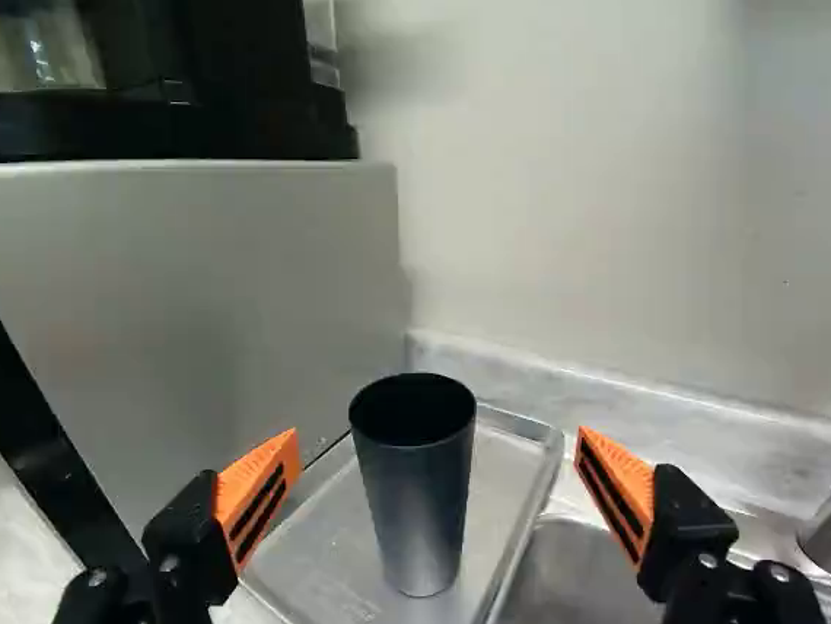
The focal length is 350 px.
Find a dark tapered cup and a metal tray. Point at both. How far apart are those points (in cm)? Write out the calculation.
Dark tapered cup: at (419, 490), depth: about 22.3 cm
Metal tray: at (312, 614), depth: about 27.5 cm
Difference across the image: about 14.8 cm
Depth difference = 27.5 - 22.3 = 5.2 cm
Total distance = sqrt(difference across the image^2 + depth difference^2) = sqrt(14.8^2 + 5.2^2) = 15.7 cm
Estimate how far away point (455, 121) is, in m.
0.408
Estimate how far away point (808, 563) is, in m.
0.291
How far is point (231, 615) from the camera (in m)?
0.277
